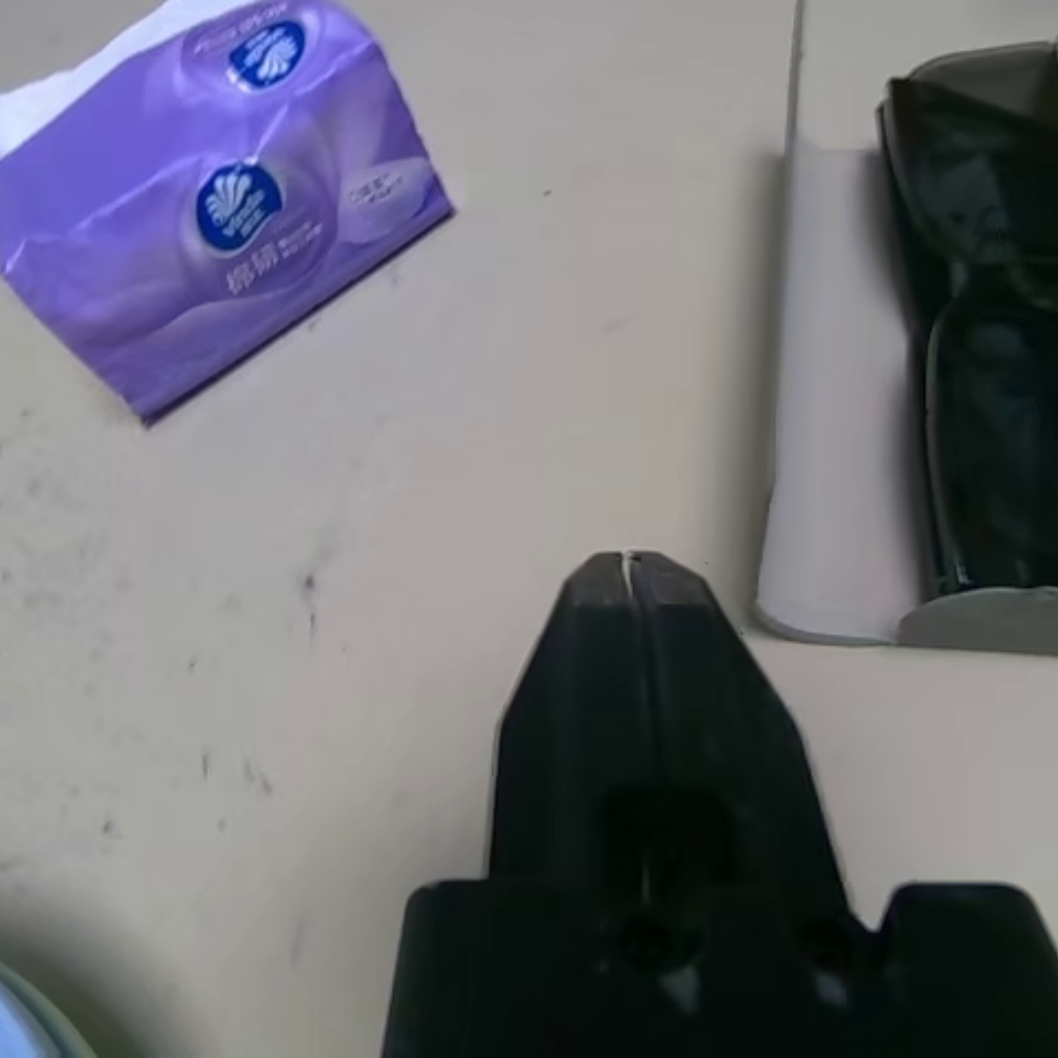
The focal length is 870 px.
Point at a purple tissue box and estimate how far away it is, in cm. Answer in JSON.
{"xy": [243, 166], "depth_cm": 22.8}
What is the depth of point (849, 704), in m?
0.164
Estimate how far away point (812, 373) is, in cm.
20.4
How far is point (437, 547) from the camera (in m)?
0.210
